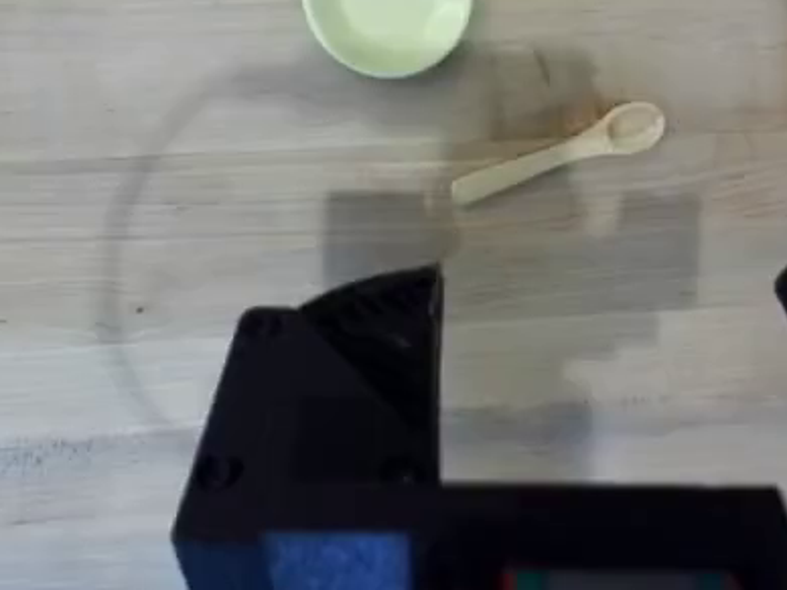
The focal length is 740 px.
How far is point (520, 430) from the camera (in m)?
0.387
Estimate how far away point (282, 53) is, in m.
0.357
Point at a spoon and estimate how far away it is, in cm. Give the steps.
Position in the image: (625, 132)
Edge pixels: (453, 183), (665, 117)
Size in the image = sqrt((665 - 453)^2 + (183 - 117)^2) = 222 px
True size ≈ 11.0 cm
Distance = focal length * true size / size in the image = 740 * 11.0 / 222 = 36.7 cm
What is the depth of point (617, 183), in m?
0.375
